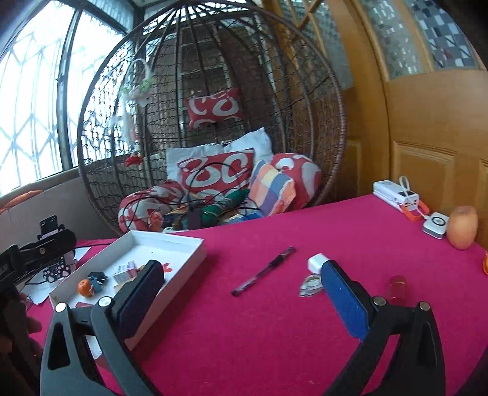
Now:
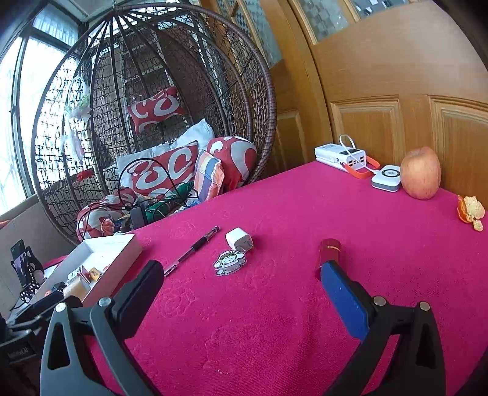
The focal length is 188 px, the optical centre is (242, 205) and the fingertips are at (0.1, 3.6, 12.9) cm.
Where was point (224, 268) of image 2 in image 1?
[308, 291]
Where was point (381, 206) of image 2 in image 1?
[429, 250]
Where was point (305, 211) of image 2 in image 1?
[371, 246]
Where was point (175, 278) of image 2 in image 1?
[254, 294]
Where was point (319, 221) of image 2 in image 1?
[384, 257]
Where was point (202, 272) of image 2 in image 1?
[284, 291]
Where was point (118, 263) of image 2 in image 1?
[185, 269]
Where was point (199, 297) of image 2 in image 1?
[285, 315]
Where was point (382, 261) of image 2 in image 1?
[431, 297]
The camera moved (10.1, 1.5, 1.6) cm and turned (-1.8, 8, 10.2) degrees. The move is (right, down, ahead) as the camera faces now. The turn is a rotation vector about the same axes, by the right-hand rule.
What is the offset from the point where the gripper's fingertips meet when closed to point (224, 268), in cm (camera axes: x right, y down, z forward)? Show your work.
Match in image 1: (308, 291)
Lens distortion: too large to triangulate
Depth ≈ 22.7 cm
Right of the camera ≈ -2.2 cm
Down from the camera ≈ 8.0 cm
Offset = (right, down, depth) - fingertips = (-2.2, 8.0, 22.7) - (0.1, 3.6, 12.9) = (-2.3, 4.4, 9.8) cm
Between the fingers? no
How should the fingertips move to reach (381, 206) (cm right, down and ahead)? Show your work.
Match in image 1: (429, 250)
Lens distortion: too large to triangulate
Depth ≈ 23.6 cm
Right of the camera ≈ 21.8 cm
Down from the camera ≈ 0.1 cm
Offset = (right, down, depth) - fingertips = (21.8, 0.1, 23.6) - (0.1, 3.6, 12.9) = (21.7, -3.5, 10.7) cm
Between the fingers? no
